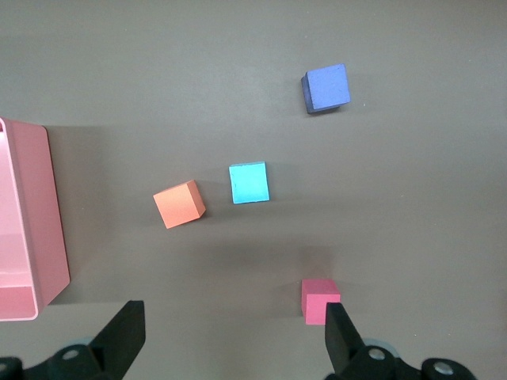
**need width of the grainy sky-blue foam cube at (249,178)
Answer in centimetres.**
5.7 centimetres

